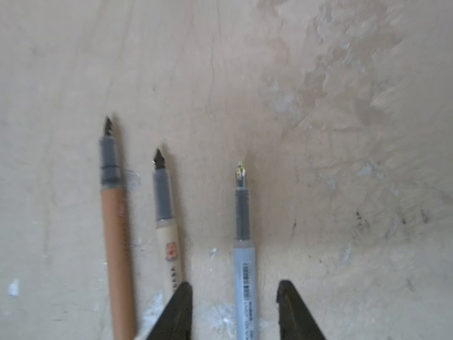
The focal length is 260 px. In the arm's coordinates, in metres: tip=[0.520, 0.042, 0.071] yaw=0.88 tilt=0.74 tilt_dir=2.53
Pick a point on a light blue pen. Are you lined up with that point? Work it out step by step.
Light blue pen: pixel (244, 252)
Spot straight below the gripper: (236, 276)
Gap right in the image ≈ 0.005 m
Gap up in the image ≈ 0.010 m
Image right, in the arm's axes = (cos(yaw), sin(yaw)) = (cos(0.88), sin(0.88)) = (0.637, 0.771)
Image up, in the arm's axes = (-sin(yaw), cos(yaw)) = (-0.771, 0.637)
Move = gap right × image right + gap up × image up = 0.005 × (0.637, 0.771) + 0.010 × (-0.771, 0.637) = (-0.005, 0.010) m
Target = tip + move = (0.520, 0.042) + (-0.005, 0.010) = (0.515, 0.052) m
Distance to move = √((-0.005)² + 0.010²) = 0.011 m
Lined up (within 0.02 m)? 0.011 < 0.02, so yes
